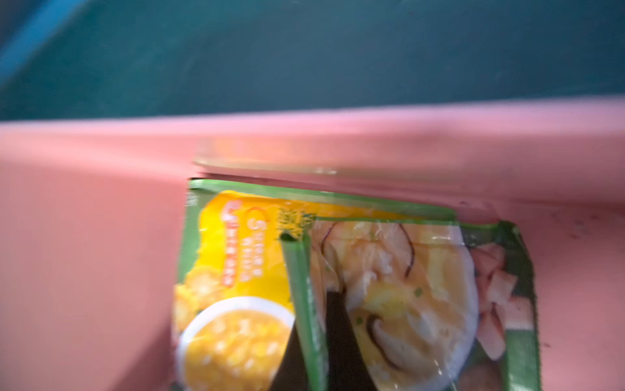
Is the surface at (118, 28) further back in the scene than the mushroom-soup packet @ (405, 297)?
yes
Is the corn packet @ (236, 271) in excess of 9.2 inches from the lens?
no
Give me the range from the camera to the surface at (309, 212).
about 0.096 meters
